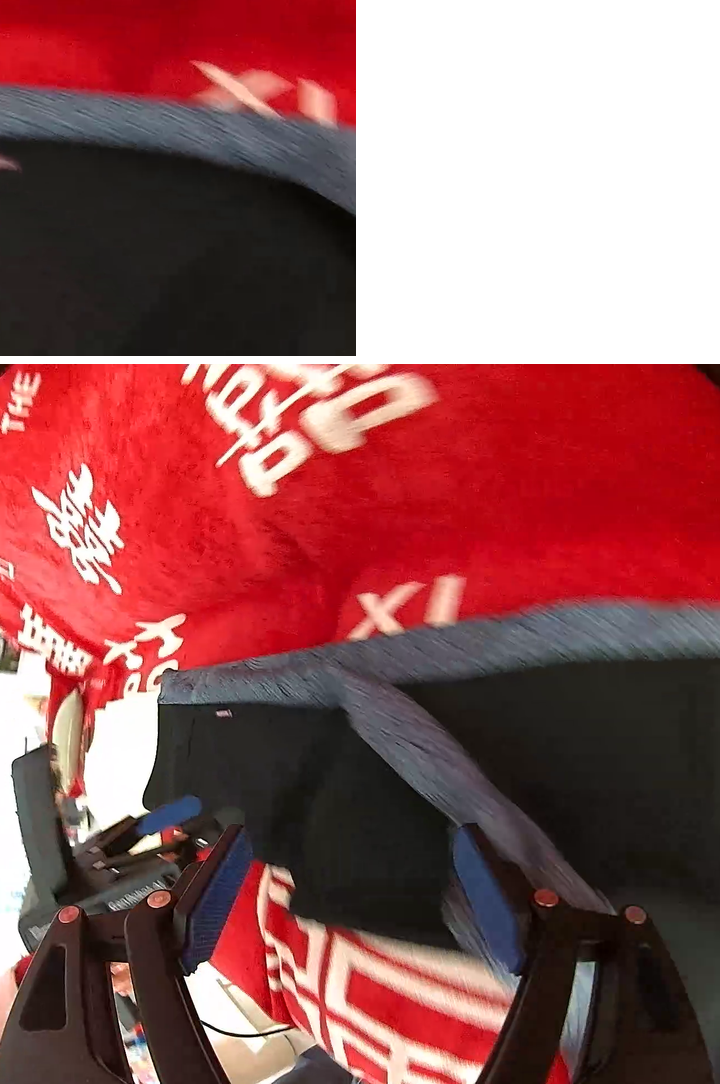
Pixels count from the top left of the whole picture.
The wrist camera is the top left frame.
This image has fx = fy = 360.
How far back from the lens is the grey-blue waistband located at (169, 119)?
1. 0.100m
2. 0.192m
2. 0.192m
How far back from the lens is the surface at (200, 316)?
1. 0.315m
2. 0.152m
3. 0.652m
2. 0.152m
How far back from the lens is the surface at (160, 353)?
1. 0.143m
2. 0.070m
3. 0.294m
1. 0.143m
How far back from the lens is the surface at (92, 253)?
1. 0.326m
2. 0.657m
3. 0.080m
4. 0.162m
4. 0.162m
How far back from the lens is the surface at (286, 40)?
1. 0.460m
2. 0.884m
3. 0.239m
3. 0.239m
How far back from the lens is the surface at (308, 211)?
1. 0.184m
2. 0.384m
1. 0.184m
